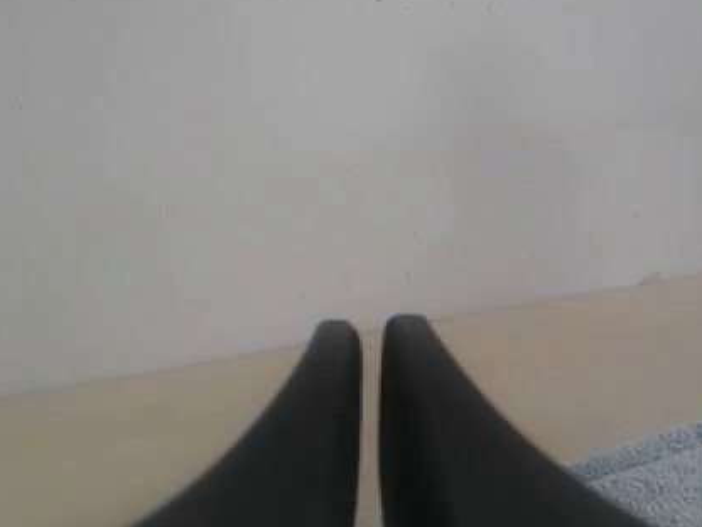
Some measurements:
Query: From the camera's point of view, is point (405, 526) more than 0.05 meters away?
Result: yes
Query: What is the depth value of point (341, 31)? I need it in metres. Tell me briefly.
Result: The distance between the lens and point (341, 31) is 0.643 meters.
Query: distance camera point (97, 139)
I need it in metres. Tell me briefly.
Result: Point (97, 139) is at a depth of 0.644 meters.
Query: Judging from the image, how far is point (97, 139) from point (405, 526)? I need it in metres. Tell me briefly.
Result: The vector from point (97, 139) to point (405, 526) has a length of 0.602 meters.
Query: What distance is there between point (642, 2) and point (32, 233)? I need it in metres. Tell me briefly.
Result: In the real scene, point (642, 2) and point (32, 233) are separated by 0.524 meters, point to point.
